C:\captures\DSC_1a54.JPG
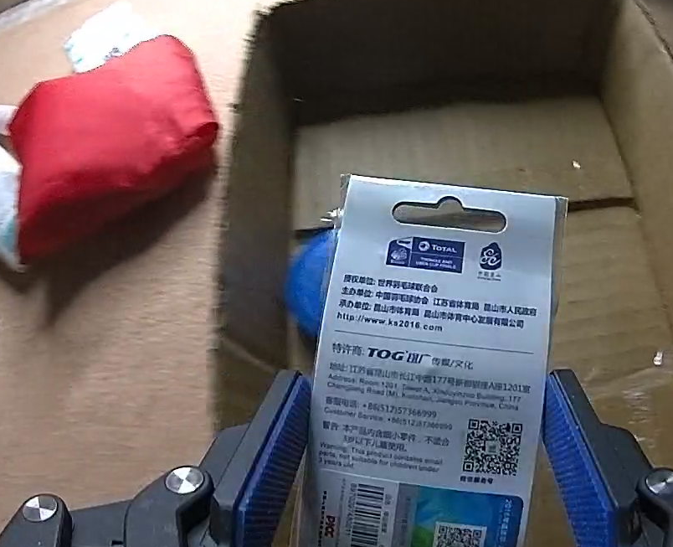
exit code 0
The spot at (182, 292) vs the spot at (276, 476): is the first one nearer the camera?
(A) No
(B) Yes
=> (A) No
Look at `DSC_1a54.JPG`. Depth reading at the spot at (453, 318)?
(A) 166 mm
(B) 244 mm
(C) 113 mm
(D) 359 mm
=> (C) 113 mm
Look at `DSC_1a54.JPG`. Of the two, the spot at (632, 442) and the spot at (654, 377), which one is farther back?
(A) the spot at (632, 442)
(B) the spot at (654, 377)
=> (B) the spot at (654, 377)
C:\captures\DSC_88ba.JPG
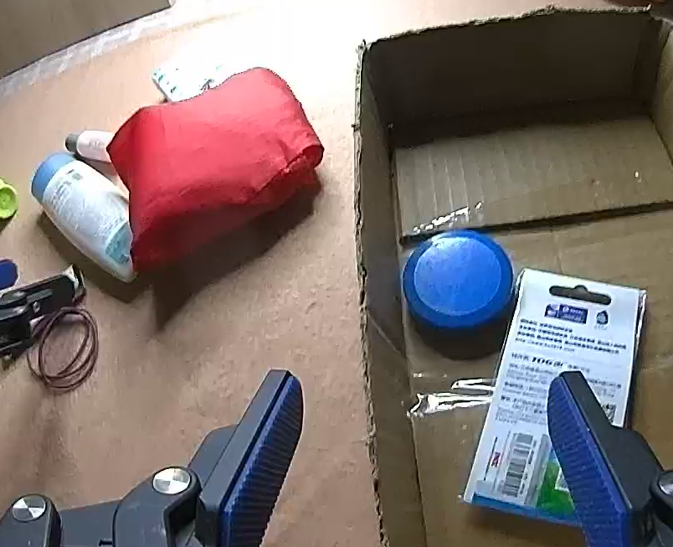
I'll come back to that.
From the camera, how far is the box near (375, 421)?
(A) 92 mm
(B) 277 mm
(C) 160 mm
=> (C) 160 mm
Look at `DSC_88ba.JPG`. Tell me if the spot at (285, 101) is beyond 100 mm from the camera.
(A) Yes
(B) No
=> (A) Yes
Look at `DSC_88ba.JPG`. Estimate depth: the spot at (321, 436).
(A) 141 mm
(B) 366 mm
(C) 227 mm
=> (C) 227 mm
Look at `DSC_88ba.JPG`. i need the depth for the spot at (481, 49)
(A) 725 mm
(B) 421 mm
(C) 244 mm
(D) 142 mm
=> (C) 244 mm
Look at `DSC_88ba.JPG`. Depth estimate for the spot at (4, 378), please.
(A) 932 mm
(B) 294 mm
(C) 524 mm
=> (B) 294 mm
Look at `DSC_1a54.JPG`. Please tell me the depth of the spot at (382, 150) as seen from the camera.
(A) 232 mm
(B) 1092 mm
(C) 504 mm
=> (A) 232 mm
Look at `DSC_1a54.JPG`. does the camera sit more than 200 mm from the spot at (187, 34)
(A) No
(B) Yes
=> (B) Yes
